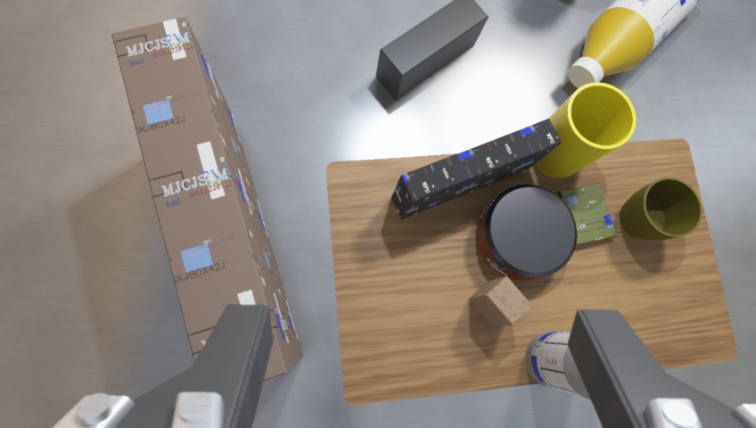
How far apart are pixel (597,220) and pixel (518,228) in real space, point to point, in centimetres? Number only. 9.2
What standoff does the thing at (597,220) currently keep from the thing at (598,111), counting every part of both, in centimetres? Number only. 1.4
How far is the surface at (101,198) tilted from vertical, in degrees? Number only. 90
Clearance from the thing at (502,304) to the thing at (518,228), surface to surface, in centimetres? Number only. 1.2
